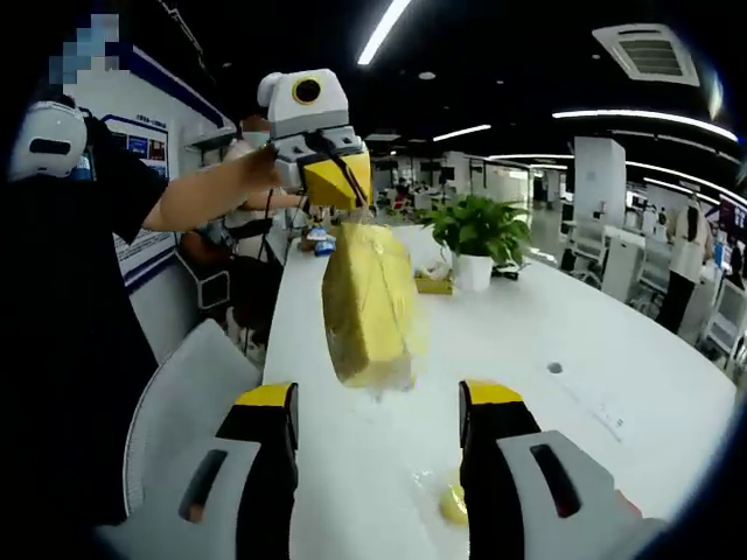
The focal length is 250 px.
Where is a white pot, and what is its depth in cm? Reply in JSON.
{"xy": [473, 268], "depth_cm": 74.9}
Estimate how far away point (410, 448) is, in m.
0.305
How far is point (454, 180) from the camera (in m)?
5.277
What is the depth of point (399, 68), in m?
2.349
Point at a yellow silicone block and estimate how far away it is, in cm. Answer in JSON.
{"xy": [369, 292], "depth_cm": 11.7}
